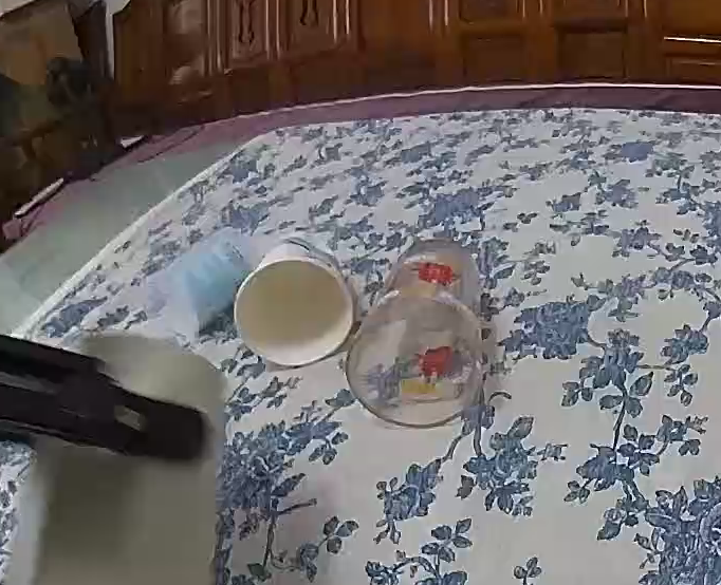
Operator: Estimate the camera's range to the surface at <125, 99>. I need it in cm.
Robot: 209.2 cm
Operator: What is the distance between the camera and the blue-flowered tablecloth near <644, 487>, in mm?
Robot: 251 mm
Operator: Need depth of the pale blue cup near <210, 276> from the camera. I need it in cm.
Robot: 47.3 cm
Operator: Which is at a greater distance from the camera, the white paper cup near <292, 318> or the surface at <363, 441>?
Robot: The white paper cup near <292, 318>
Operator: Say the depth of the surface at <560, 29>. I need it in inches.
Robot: 51.4 in
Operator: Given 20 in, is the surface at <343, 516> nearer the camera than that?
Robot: Yes
